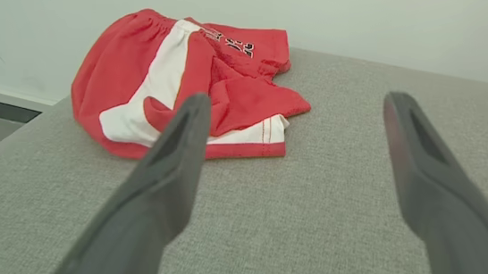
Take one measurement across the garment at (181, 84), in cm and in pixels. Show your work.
Actual size ~ 17.9 cm
Endpoints: (73, 83), (275, 85)
Size in pixels = sqrt((275 - 73)**2 + (85 - 83)**2) = 202 px
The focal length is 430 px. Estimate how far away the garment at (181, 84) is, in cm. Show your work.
Depth = focal length * actual size / size in pixels = 430 * 17.9 / 202 = 38.1 cm
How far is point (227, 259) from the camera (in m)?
0.253
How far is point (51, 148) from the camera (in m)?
0.337
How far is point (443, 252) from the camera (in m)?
0.073
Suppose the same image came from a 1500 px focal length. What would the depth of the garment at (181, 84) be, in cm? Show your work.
Depth = focal length * actual size / size in pixels = 1500 * 17.9 / 202 = 132.9 cm
